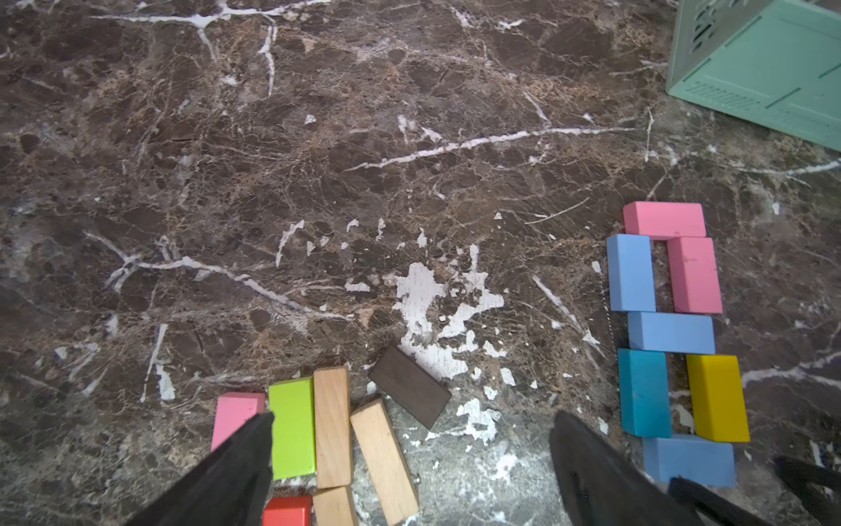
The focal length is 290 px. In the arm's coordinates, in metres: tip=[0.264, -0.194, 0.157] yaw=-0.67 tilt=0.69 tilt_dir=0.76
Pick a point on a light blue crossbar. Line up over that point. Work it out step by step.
Light blue crossbar: pixel (672, 332)
Where the gripper would land: (392, 372)
Offset right in the picture ≈ 0.227 m
Offset up in the picture ≈ 0.027 m
Picture right, in the arm's axes = (cos(yaw), sin(yaw)) = (cos(-0.67), sin(-0.67)) = (0.784, -0.621)
Picture up, in the arm's axes = (-sin(yaw), cos(yaw)) = (0.621, 0.784)
Move = offset right · picture right + offset up · picture up = 0.227 · (0.784, -0.621) + 0.027 · (0.621, 0.784) = (0.195, -0.120) m
New position = tip + move = (0.264, -0.194) + (0.195, -0.120) = (0.459, -0.314) m
Length of the move = √(0.195² + (-0.120)²) = 0.229 m
Lined up already (within 0.02 m)? 0.229 ≥ 0.02, so no
